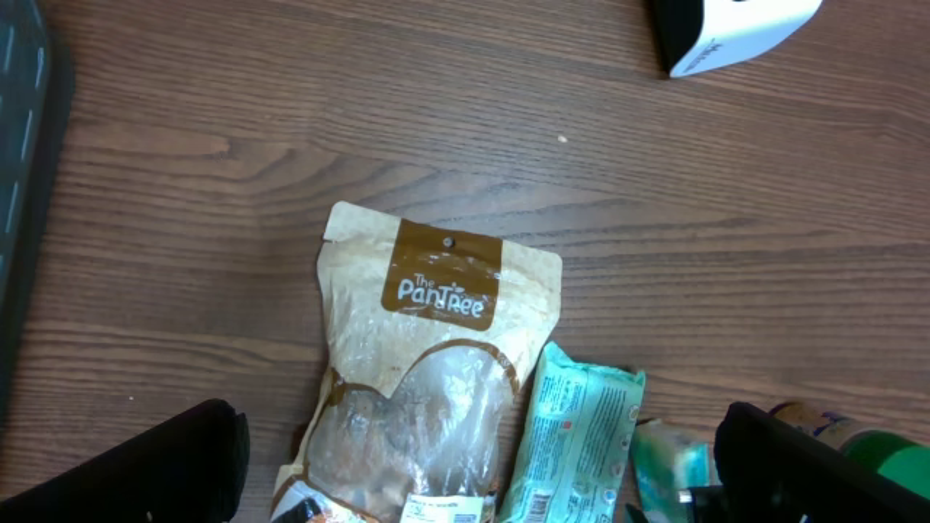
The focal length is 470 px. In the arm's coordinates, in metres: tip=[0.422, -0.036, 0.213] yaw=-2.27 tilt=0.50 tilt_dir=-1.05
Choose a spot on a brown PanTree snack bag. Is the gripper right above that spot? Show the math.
Brown PanTree snack bag: pixel (443, 297)
Where the gripper would land: (406, 322)
Error right in the picture ≈ 0.023 m
Error up in the picture ≈ 0.015 m
Picture right, in the arm's axes = (cos(yaw), sin(yaw)) = (cos(-2.27), sin(-2.27)) = (-0.644, -0.765)
Picture up, in the arm's axes = (-sin(yaw), cos(yaw)) = (0.765, -0.644)
Move = error right * picture right + error up * picture up = 0.023 * (-0.644, -0.765) + 0.015 * (0.765, -0.644) = (-0.003, -0.027) m
New position = tip + move = (0.422, -0.036) + (-0.003, -0.027) = (0.419, -0.063) m
Length of the move = sqrt((-0.003)^2 + (-0.027)^2) = 0.027 m
Lined up (within 0.02 m)? 0.027 >= 0.02, so no
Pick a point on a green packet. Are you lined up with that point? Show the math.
Green packet: pixel (586, 400)
Where the gripper would land: (406, 322)
Error right in the picture ≈ 0.115 m
Error up in the picture ≈ -0.052 m
Picture right, in the arm's axes = (cos(yaw), sin(yaw)) = (cos(-2.27), sin(-2.27)) = (-0.644, -0.765)
Picture up, in the arm's axes = (-sin(yaw), cos(yaw)) = (0.765, -0.644)
Move = error right * picture right + error up * picture up = 0.115 * (-0.644, -0.765) + (-0.052) * (0.765, -0.644) = (-0.114, -0.054) m
New position = tip + move = (0.422, -0.036) + (-0.114, -0.054) = (0.308, -0.090) m
Length of the move = sqrt((-0.114)^2 + (-0.054)^2) = 0.126 m
Lined up (within 0.02 m)? 0.126 >= 0.02, so no
